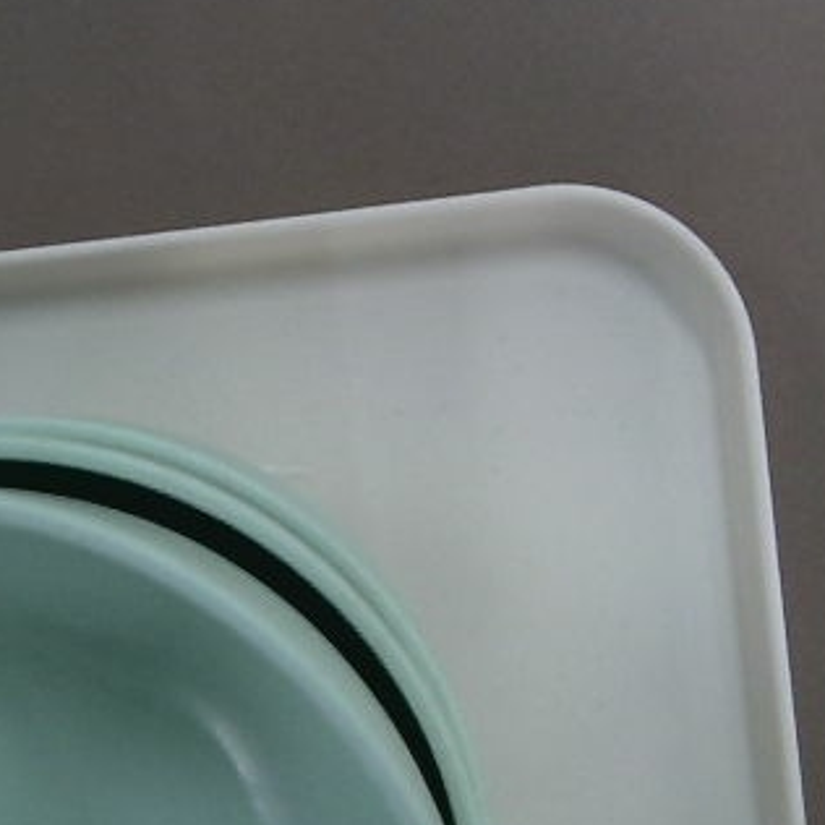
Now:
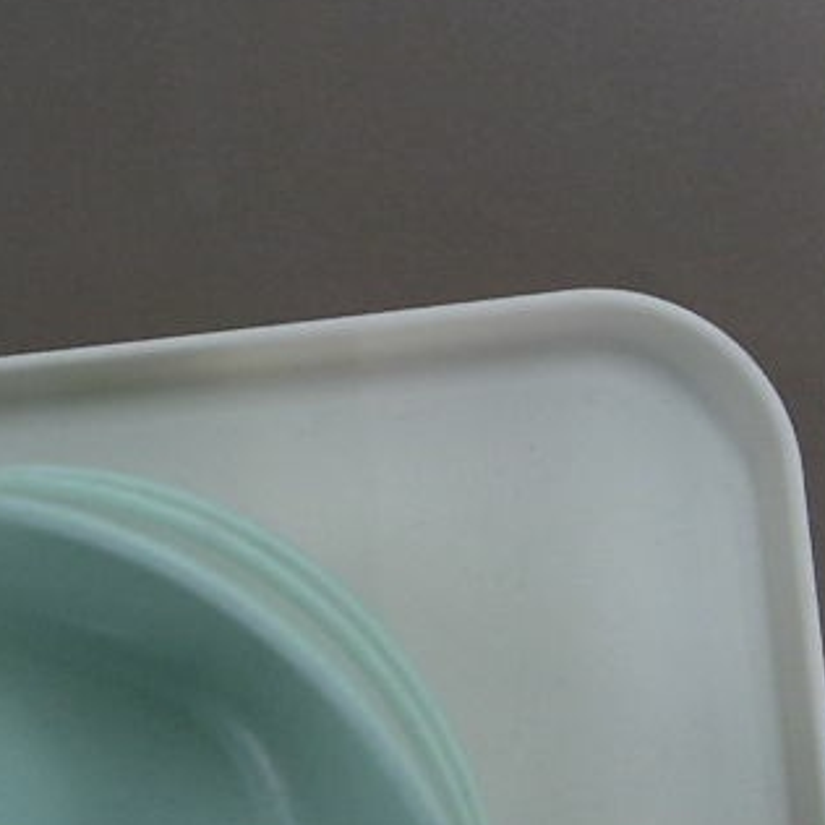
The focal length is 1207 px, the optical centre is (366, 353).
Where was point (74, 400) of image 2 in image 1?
[62, 296]
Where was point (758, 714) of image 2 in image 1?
[713, 589]
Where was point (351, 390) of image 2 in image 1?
[329, 285]
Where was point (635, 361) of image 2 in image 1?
[600, 256]
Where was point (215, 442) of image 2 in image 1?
[198, 336]
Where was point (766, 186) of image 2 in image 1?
[725, 90]
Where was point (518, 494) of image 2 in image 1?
[488, 384]
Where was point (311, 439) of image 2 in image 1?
[291, 333]
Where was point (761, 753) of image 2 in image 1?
[715, 625]
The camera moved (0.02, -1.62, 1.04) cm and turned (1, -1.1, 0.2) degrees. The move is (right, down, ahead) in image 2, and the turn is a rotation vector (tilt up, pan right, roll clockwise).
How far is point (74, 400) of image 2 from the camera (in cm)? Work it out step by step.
Same point in image 1: (62, 296)
Lens distortion: small
Corrected for the turn = (62, 296) rotated by (-1, 1.1, -0.2) degrees = (87, 318)
Parallax in y = 318 - 400 = -82 px
Pixels from centre = 318 - 353 = -35 px
Depth = (focal length * move down - pixels from centre * move ahead) / parallax = (1207 * (-1.62) - (-35) * 1.04) / (-82) = (-1955.34 - (-36.4)) / (-82) = -1918.94 / (-82) = 23.4 cm
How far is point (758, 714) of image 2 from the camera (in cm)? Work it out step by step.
Same point in image 1: (713, 589)
Lens distortion: small
Corrected for the turn = (713, 589) rotated by (-1, 1.1, -0.2) degrees = (740, 611)
Parallax in y = 611 - 714 = -103 px
Pixels from centre = 611 - 353 = 258 px
Depth = (focal length * move down - pixels from centre * move ahead) / parallax = (1207 * (-1.62) - 258 * 1.04) / (-103) = (-1955.34 - 268.32) / (-103) = -2223.66 / (-103) = 21.6 cm
